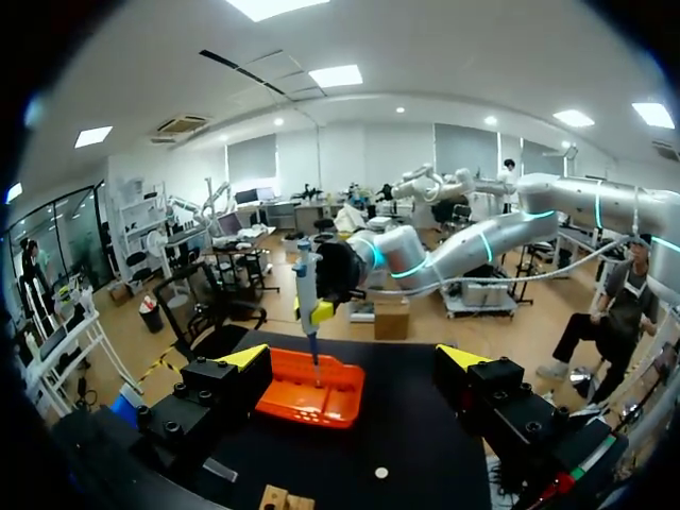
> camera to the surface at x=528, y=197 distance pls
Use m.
0.39 m
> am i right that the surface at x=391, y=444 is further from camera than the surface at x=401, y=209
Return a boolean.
False
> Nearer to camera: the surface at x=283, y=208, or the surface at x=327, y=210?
The surface at x=327, y=210
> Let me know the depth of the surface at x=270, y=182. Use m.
5.14 m
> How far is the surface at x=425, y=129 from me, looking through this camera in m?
4.15 m
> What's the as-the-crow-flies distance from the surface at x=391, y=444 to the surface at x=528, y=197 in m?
0.63 m
